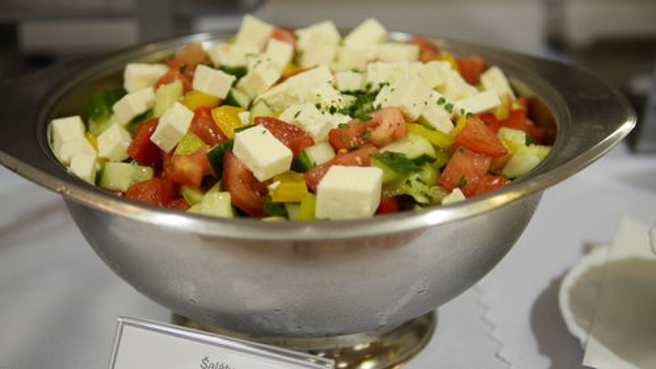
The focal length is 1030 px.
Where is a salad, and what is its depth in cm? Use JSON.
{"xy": [302, 126], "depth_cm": 51.5}
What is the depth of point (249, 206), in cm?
49.4
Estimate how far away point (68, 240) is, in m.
0.654
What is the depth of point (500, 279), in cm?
61.2
